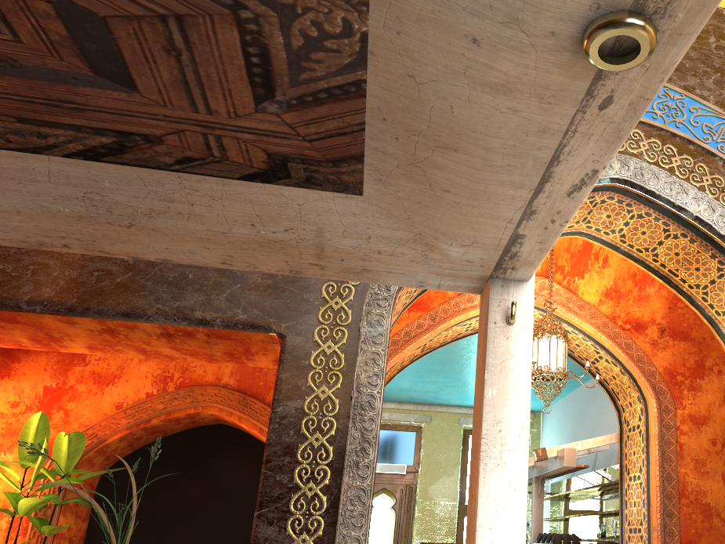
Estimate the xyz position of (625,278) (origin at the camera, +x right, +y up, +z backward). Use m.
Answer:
(3.52, -0.06, -8.57)

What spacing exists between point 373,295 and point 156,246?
2.25 m

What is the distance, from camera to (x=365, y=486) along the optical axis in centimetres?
466

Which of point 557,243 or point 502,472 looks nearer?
point 502,472

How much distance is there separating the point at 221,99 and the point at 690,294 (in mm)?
5622

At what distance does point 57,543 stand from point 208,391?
2099mm

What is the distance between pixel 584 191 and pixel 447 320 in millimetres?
6305

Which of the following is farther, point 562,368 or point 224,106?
point 562,368

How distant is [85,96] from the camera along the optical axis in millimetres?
2350

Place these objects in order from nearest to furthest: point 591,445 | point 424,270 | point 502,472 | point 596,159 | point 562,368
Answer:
1. point 596,159
2. point 502,472
3. point 424,270
4. point 562,368
5. point 591,445

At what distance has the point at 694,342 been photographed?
27.8 ft

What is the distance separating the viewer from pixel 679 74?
6.18 metres

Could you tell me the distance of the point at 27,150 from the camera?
272 cm

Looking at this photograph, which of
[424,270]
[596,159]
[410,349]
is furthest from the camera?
[410,349]

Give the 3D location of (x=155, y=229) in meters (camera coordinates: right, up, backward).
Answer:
(-0.82, 0.16, -3.00)

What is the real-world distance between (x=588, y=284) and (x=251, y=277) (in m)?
5.02

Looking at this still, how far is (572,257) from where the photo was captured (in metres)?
8.54

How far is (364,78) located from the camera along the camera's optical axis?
205cm

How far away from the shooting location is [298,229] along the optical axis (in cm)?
290

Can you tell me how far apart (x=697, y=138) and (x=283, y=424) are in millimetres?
4448

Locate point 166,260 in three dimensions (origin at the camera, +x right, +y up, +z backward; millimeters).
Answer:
(-860, 42, -3310)

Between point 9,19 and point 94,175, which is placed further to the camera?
point 94,175

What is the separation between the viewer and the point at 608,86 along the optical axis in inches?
68.9
